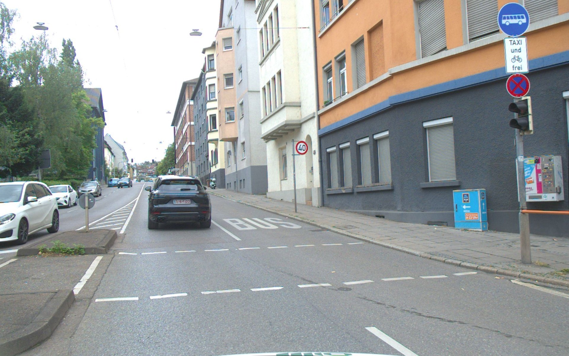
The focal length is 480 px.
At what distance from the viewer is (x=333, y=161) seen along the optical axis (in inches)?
850

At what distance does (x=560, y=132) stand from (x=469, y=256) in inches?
172

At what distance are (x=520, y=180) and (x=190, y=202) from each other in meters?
9.02

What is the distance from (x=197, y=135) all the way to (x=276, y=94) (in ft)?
173

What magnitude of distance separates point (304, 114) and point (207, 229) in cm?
1066

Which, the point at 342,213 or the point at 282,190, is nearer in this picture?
the point at 342,213

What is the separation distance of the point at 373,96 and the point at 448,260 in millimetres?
9067

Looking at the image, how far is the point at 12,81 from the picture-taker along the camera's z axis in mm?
41483

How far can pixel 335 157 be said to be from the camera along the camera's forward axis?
21311 mm

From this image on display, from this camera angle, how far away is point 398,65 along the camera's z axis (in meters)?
15.2

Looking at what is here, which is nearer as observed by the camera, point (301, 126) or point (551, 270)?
point (551, 270)

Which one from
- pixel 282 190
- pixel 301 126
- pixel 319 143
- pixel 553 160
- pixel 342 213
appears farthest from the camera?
pixel 282 190

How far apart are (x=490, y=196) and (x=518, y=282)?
5877mm

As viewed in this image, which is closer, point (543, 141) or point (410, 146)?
point (543, 141)

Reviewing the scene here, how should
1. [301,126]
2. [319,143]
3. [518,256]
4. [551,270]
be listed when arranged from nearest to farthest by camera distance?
[551,270] < [518,256] < [319,143] < [301,126]

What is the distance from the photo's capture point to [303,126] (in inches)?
967

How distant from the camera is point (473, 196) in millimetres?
12804

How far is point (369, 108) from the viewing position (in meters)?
17.5

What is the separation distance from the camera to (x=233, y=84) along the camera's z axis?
1756 inches

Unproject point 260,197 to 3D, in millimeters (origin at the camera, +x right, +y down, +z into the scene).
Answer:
(-1927, 1477, 32764)

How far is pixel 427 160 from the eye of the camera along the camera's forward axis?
14511mm

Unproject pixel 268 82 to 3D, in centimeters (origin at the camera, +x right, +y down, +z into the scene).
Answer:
(-122, -517, 2803)

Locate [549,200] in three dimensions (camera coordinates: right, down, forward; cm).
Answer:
(614, 57, 1130)
